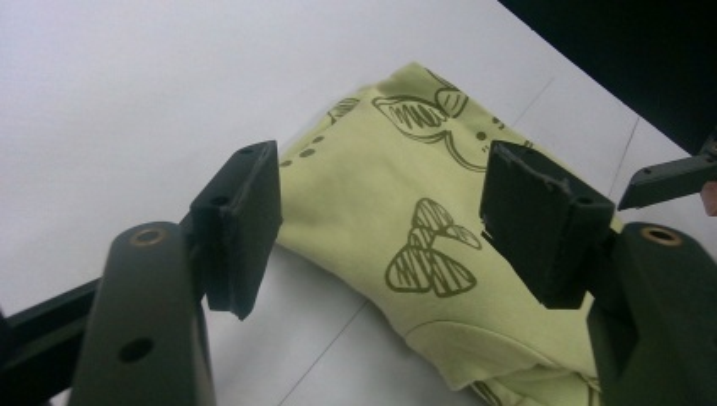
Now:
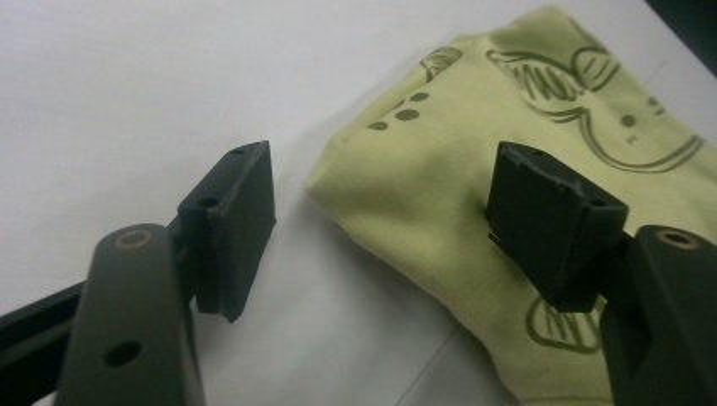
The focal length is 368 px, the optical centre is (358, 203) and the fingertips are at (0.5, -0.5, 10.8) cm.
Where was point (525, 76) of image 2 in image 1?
[404, 113]
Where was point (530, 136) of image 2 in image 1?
[407, 156]
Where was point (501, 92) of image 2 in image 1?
[380, 128]
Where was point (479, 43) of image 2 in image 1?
[369, 92]
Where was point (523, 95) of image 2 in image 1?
[401, 127]
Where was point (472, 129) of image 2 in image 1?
[360, 157]
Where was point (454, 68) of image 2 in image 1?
[350, 113]
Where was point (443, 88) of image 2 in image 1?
[336, 131]
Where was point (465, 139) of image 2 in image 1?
[353, 165]
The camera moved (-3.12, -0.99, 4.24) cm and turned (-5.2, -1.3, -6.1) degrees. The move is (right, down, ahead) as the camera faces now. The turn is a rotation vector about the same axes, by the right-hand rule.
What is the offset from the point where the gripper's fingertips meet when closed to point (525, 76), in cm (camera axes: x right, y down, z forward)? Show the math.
In image 1: (404, 113)
Lens distortion: small
With the camera's turn undone = (404, 113) rotated by (5.2, 1.3, 6.1) degrees = (425, 82)
Parallax in x = 425 − 525 = -100 px
Pixels from centre = 425 − 358 = 67 px
Depth = (focal length × move right − pixels from centre × move ahead) / parallax = (368 × (-3.12) − 67 × 4.24) / (-100) = (-1148.16 − 284.08) / (-100) = -1432.24 / (-100) = 14.3 cm
Right of the camera = (x − centre x) × depth / focal length = (525 − 358) × 14.3 / 368 = 6.5 cm
Down from the camera = (y − centre y) × depth / focal length = (76 − 203) × 14.3 / 368 = -4.9 cm
Offset = (right, down, depth) − fingertips = (6.5, -4.9, 14.3) − (0.5, -0.5, 10.8) = (6.0, -4.4, 3.5) cm
Is that point where the fingertips would close? no
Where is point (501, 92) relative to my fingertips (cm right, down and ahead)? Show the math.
In image 1: (380, 128)
Lens distortion: small
With the camera's turn undone = (380, 128) rotated by (5.2, 1.3, 6.1) degrees = (399, 96)
Parallax in x = 399 − 501 = -102 px
Pixels from centre = 399 − 358 = 41 px
Depth = (focal length × move right − pixels from centre × move ahead) / parallax = (368 × (-3.12) − 41 × 4.24) / (-102) = (-1148.16 − 173.84) / (-102) = -1322 / (-102) = 13.0 cm
Right of the camera = (x − centre x) × depth / focal length = (501 − 358) × 13.0 / 368 = 5.1 cm
Down from the camera = (y − centre y) × depth / focal length = (92 − 203) × 13.0 / 368 = -3.9 cm
Offset = (right, down, depth) − fingertips = (5.1, -3.9, 13.0) − (0.5, -0.5, 10.8) = (4.6, -3.4, 2.2) cm
Is that point where the fingertips would close? no
